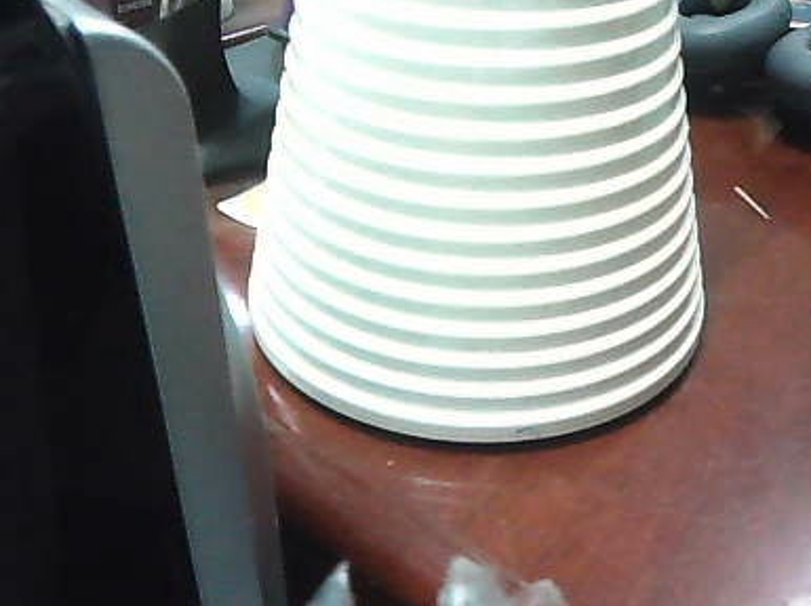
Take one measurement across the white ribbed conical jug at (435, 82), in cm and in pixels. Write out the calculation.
Actual size ~ 12.1 cm
Opposite edges: (285, 82), (681, 82)
Size in pixels = 681 - 285 = 396 px
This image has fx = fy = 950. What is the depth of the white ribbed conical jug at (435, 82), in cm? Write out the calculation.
Depth = focal length * actual size / size in pixels = 950 * 12.1 / 396 = 29.0 cm
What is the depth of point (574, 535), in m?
0.262
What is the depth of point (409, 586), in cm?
24.9
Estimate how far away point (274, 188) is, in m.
0.306
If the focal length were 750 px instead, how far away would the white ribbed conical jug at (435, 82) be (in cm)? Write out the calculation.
Depth = focal length * actual size / size in pixels = 750 * 12.1 / 396 = 22.9 cm
